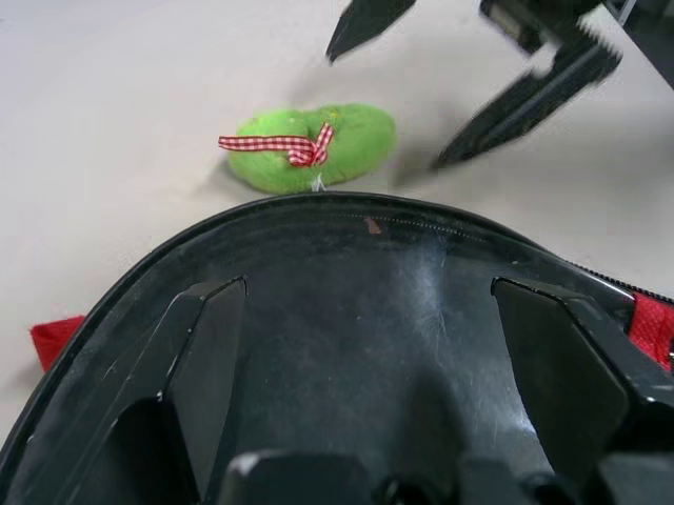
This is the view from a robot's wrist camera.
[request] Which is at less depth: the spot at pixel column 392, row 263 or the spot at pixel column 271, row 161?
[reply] the spot at pixel column 392, row 263
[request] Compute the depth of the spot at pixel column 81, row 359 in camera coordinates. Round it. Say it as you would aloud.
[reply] twelve centimetres
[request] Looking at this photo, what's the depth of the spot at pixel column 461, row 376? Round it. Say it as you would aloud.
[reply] thirteen centimetres
